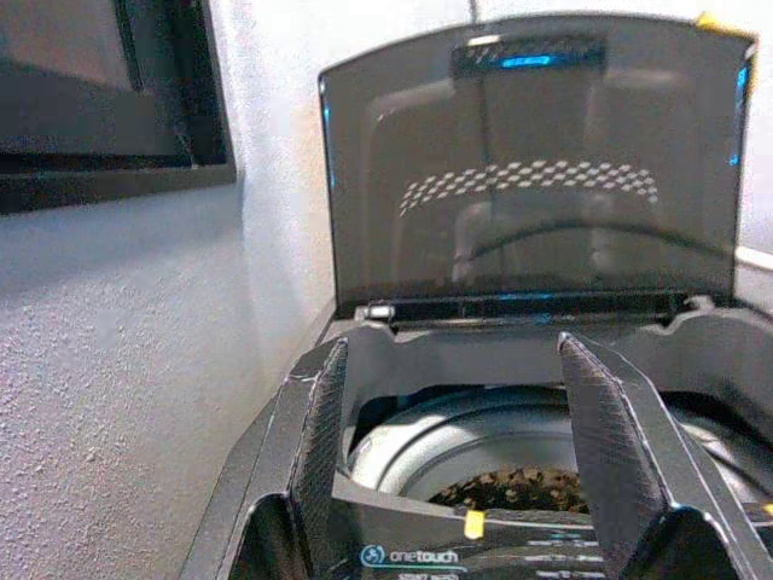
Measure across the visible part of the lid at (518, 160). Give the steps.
True size ≈ 42.3 cm
Edges: (328, 167), (741, 153)
Apparent size = √((741 − 328)² + (167 − 153)²) = 413 px
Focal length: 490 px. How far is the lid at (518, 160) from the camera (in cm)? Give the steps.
Distance from the camera = focal length × true size / apparent size = 490 × 42.3 / 413 = 50.2 cm
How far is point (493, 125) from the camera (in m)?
0.51
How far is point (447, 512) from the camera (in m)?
0.27
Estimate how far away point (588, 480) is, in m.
0.09
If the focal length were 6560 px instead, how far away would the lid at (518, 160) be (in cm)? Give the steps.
Distance from the camera = focal length × true size / apparent size = 6560 × 42.3 / 413 = 671.9 cm
